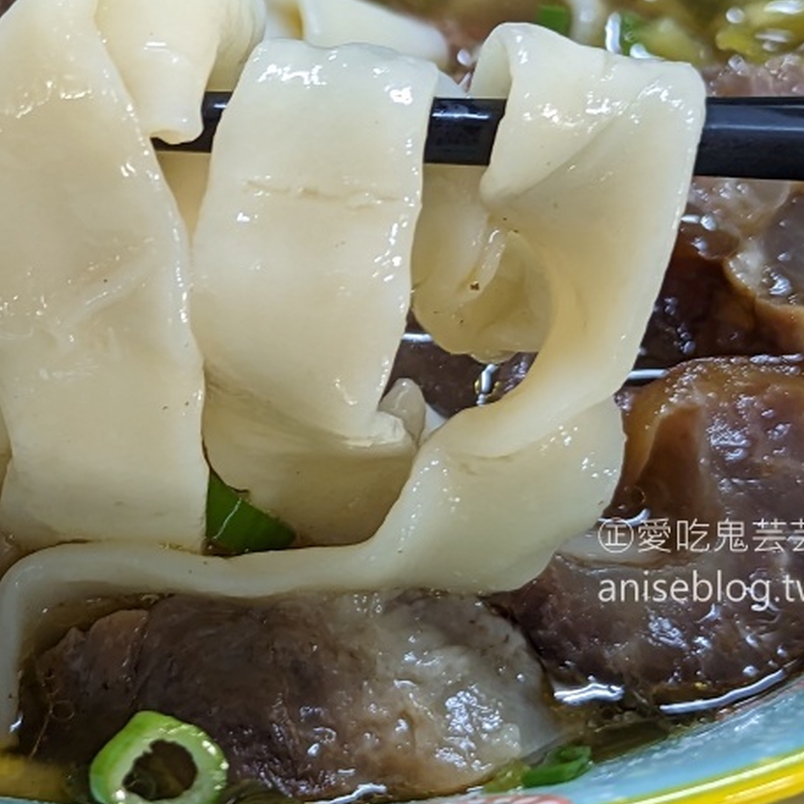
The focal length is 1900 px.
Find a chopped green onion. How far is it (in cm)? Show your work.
Pixel: (139, 752)
Endpoints: (90, 771), (229, 771)
Size in pixels = 229 - 90 = 139 px
Real size ~ 1.2 cm
Depth = focal length * real size / size in pixels = 1900 * 1.2 / 139 = 16.4 cm
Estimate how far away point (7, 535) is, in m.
0.190
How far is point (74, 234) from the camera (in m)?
0.165
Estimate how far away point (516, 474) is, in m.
0.177
